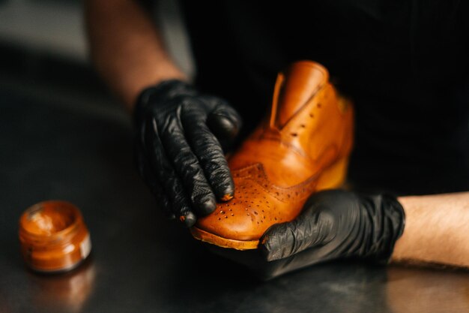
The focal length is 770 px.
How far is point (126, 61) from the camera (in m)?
1.168
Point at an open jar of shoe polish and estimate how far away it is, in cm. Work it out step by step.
Location: (53, 236)
Edge pixels: (34, 204), (72, 269)
Size in the image = sqrt((72 - 34)^2 + (269 - 204)^2) = 75 px
Actual size: about 9.0 cm
Distance from the camera = focal length * actual size / size in the image = 770 * 9.0 / 75 = 92.4 cm
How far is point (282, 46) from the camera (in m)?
1.080
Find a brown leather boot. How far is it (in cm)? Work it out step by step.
Location: (284, 158)
Edge pixels: (225, 247), (332, 86)
Size in the image = sqrt((332 - 225)^2 + (247 - 86)^2) = 193 px
Actual size: about 23.0 cm
Distance from the camera = focal length * actual size / size in the image = 770 * 23.0 / 193 = 91.8 cm
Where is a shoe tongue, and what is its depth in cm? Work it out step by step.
Location: (295, 90)
Edge pixels: (270, 125), (316, 63)
Size in the image = sqrt((316 - 270)^2 + (125 - 63)^2) = 77 px
Actual size: about 9.5 cm
Distance from the camera = focal length * actual size / size in the image = 770 * 9.5 / 77 = 95.0 cm
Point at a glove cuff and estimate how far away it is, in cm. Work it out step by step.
Location: (385, 226)
Edge pixels: (381, 263), (389, 194)
Size in the image = sqrt((389 - 381)^2 + (263 - 194)^2) = 69 px
Actual size: about 8.2 cm
Distance from the camera = focal length * actual size / size in the image = 770 * 8.2 / 69 = 91.5 cm
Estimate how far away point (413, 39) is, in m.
0.963
